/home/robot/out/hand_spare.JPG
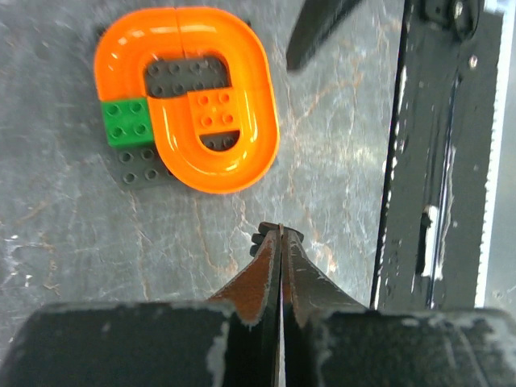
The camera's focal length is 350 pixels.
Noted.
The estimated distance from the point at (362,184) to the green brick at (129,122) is 0.207m.
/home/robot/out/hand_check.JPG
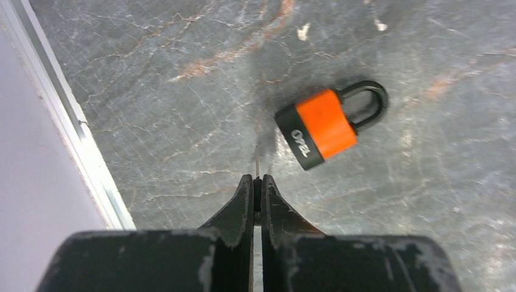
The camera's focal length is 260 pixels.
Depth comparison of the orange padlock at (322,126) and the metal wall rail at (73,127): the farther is the metal wall rail.
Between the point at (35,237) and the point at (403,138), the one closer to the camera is the point at (403,138).
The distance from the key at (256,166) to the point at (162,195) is 0.094m.
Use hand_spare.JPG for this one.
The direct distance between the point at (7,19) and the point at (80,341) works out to 0.326m.
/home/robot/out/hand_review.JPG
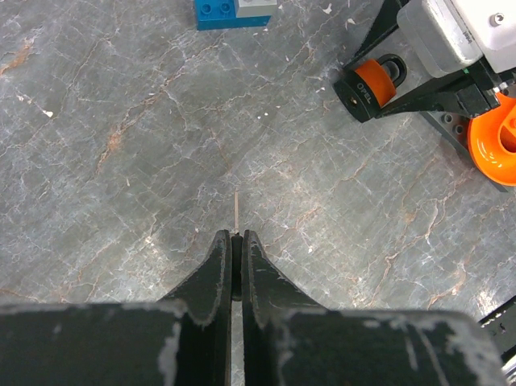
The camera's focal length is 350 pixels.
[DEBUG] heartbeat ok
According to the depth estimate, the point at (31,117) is 0.277m from the camera.
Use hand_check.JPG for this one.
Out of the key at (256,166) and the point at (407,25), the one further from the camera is the key at (256,166).
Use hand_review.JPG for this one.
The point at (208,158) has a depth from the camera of 0.308m.
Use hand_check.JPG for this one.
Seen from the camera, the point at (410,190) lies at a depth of 0.207m.
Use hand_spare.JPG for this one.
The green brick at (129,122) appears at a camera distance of 0.259m.
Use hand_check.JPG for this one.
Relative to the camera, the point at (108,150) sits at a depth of 0.227m.
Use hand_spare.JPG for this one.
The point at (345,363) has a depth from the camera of 0.030m.
